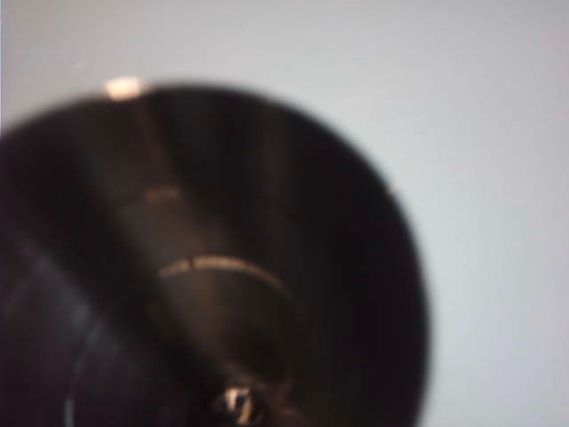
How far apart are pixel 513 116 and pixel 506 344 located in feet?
0.426

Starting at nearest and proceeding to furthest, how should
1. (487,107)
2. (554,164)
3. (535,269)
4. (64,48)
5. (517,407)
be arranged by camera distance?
1. (517,407)
2. (535,269)
3. (554,164)
4. (487,107)
5. (64,48)

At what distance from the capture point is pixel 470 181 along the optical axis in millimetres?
195

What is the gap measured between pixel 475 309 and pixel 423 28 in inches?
7.96

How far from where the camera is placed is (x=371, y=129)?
8.67 inches

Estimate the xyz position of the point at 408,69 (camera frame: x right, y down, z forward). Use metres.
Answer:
(0.073, -0.088, 0.250)

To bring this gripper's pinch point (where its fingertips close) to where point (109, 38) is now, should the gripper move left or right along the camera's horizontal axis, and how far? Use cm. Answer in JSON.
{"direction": "left", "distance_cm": 11.8}

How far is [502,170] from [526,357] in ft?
0.300

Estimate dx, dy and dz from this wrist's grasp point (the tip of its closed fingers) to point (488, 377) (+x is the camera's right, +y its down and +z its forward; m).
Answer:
(0.079, 0.021, 0.047)

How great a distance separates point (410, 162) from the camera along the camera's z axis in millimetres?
205

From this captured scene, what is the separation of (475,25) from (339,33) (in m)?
0.092

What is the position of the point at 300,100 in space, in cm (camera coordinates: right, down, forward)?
(0.6, -6.5, 23.7)

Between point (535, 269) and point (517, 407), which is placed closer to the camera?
point (517, 407)

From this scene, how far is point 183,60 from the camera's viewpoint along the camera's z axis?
26.8 centimetres

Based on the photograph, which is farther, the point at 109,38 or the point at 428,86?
the point at 109,38

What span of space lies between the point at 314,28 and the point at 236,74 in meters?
0.072

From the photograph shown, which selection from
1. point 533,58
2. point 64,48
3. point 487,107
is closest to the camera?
point 487,107

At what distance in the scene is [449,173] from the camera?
0.199 meters

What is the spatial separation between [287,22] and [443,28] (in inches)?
4.20

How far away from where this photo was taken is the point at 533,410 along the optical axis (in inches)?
5.35

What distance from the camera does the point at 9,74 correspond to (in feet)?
0.876

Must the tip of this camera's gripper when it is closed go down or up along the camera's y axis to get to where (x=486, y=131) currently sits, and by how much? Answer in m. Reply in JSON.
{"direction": "up", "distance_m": 0.080}

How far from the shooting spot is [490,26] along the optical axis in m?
0.274

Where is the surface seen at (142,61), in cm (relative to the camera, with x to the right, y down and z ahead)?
(-9.7, -9.9, 26.8)

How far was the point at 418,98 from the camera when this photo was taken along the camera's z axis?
0.234 meters

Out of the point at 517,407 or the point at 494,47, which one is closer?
the point at 517,407

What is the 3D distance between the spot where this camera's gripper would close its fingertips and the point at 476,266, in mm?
114
